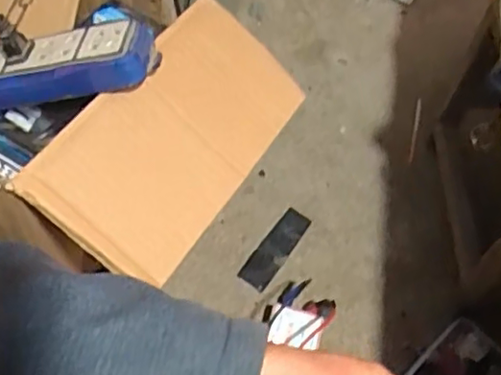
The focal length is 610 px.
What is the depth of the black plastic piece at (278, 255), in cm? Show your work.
Edge pixels: (301, 213), (248, 284)
Real size ≈ 10.8 cm
Apparent size = √((301 − 248)² + (284 − 213)²) = 89 px
Depth = focal length × real size / apparent size = 610 × 10.8 / 89 = 74.0 cm
